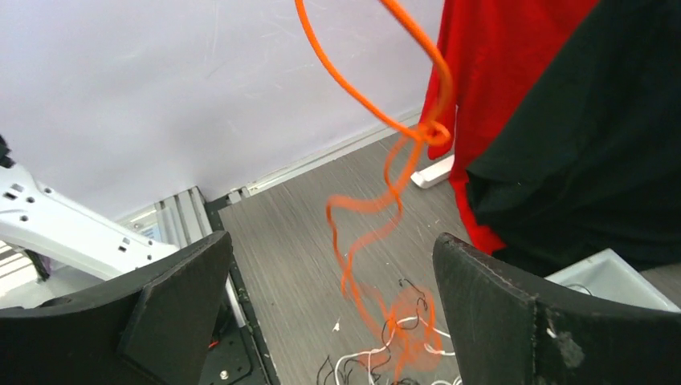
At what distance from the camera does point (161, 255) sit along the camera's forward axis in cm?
40.2

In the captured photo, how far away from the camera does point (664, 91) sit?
25.6cm

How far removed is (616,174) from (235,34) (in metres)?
0.565

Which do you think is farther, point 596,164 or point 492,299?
point 596,164

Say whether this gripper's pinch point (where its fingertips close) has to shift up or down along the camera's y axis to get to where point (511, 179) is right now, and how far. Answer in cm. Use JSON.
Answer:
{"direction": "up", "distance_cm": 3.4}

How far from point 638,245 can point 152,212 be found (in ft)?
2.687

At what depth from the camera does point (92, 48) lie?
50.0 cm

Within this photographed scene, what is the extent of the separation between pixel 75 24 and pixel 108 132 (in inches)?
6.76

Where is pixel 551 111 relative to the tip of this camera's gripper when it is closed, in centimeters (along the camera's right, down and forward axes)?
(17.4, -8.6, 12.4)

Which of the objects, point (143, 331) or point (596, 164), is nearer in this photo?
point (143, 331)

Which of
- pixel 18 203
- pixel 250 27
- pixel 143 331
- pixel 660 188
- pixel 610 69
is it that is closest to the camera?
pixel 143 331

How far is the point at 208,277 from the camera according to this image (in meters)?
0.123

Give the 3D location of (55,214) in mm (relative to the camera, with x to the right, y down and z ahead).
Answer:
(-272, 17, 333)

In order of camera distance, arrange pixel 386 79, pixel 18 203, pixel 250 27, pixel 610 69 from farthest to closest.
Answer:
pixel 386 79
pixel 250 27
pixel 18 203
pixel 610 69

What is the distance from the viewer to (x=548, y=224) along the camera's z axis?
0.508 meters

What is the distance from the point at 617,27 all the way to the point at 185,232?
65.9 cm

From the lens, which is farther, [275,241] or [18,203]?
[275,241]

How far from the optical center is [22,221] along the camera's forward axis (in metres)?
0.313

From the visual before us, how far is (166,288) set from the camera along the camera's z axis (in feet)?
0.306

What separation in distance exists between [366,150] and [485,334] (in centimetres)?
65.7

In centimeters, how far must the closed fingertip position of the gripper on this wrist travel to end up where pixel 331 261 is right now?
42.9

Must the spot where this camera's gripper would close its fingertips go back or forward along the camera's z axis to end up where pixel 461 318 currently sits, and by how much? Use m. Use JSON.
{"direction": "back", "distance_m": 0.034}

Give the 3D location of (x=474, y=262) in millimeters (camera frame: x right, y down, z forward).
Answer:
(42, 20, 106)

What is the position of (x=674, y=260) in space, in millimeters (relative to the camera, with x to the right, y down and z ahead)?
(448, 84, 455)

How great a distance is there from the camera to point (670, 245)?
45.4cm

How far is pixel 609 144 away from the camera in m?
0.305

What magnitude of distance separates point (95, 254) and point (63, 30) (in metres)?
0.338
